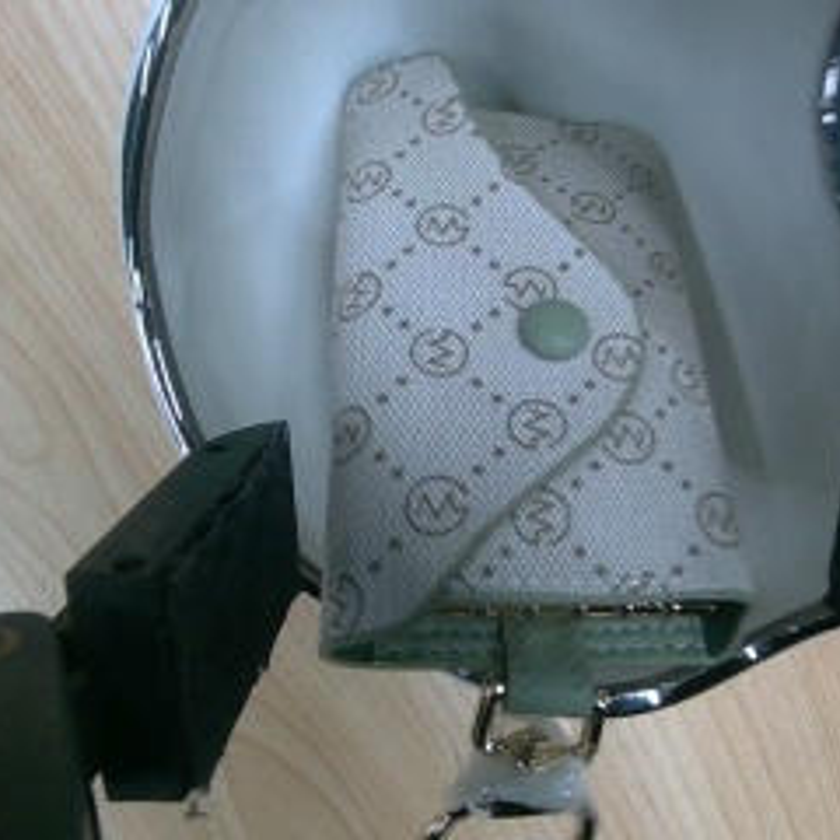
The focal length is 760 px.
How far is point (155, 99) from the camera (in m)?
0.094
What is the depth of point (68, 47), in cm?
16.0
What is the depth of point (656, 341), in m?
0.122
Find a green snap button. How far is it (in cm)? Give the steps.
Location: (554, 323)
Edge pixels: (519, 330), (589, 330)
Apparent size = 589 - 519 = 70 px
Actual size ≈ 1.1 cm
Depth = focal length · actual size / apparent size = 760 · 1.1 / 70 = 11.9 cm
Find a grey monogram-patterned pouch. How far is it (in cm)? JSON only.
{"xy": [540, 565], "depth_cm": 10.5}
